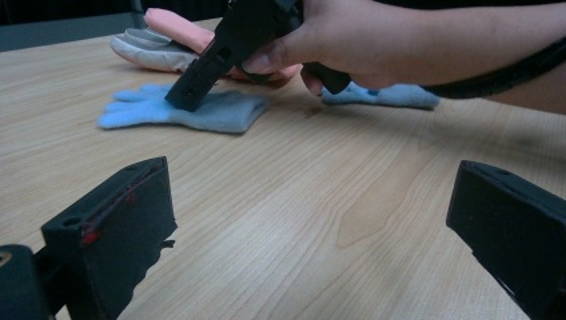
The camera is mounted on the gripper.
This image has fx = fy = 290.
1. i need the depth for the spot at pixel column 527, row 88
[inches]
around 7.7 in
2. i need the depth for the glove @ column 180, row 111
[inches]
around 9.5 in
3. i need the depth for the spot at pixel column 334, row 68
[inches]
around 8.9 in
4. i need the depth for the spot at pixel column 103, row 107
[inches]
around 10.3 in
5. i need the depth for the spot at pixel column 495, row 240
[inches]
around 2.9 in
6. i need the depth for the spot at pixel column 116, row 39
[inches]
around 12.4 in
